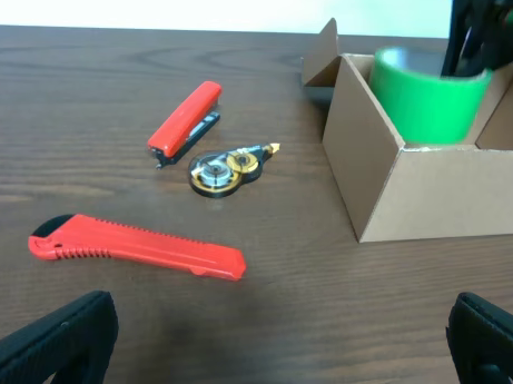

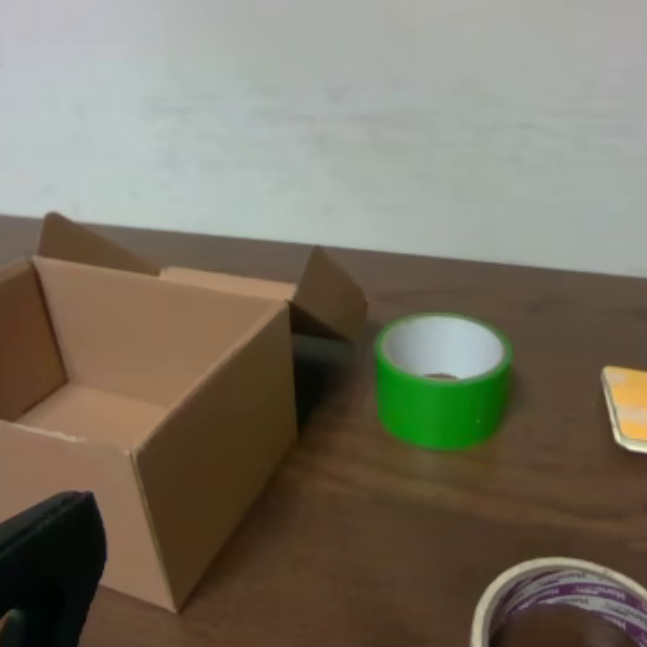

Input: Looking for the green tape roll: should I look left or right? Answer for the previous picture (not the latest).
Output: right
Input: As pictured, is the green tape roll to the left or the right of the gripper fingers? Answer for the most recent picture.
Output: right
